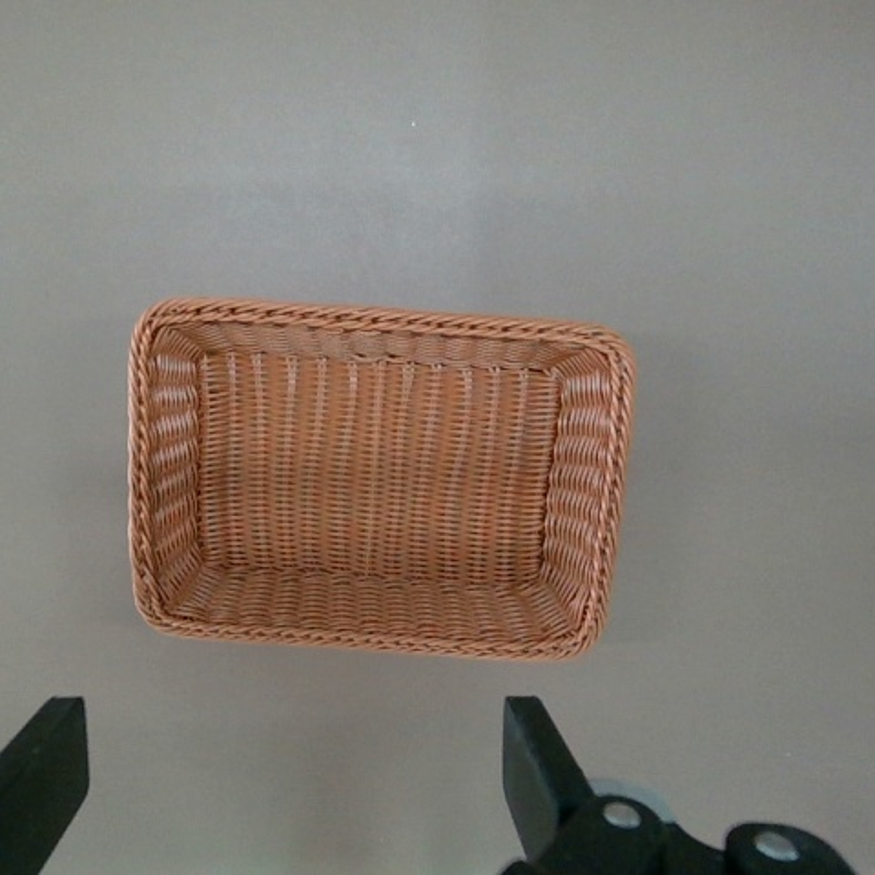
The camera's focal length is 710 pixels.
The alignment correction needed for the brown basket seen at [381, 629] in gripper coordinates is 3.9 cm right and 10.2 cm down.
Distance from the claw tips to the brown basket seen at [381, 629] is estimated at 35.8 cm.
